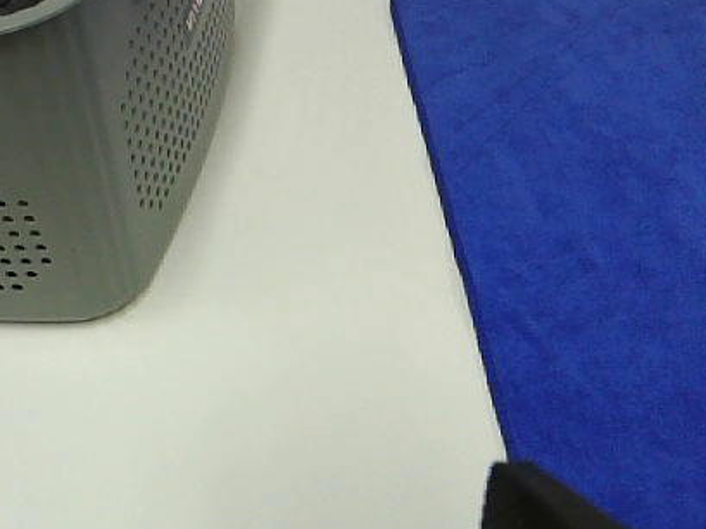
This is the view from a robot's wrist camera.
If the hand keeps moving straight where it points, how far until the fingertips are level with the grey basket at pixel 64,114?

It's 26.3 cm.

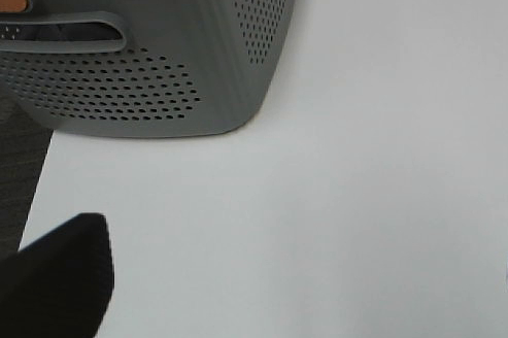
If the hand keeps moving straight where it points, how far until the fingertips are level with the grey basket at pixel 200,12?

It's 26.1 cm.

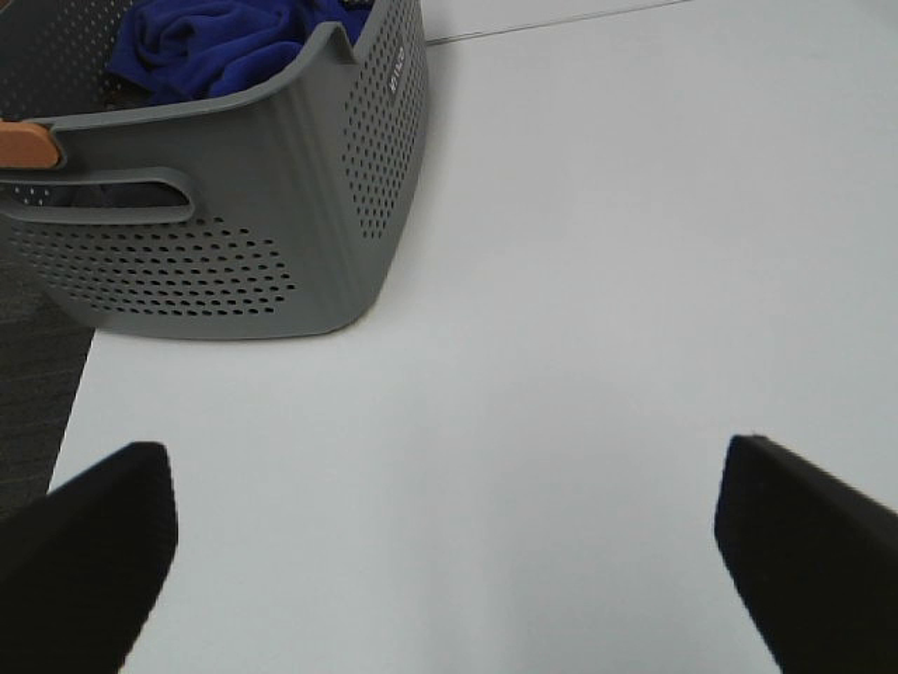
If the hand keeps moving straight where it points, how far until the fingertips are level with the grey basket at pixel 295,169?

It's 26.0 cm.

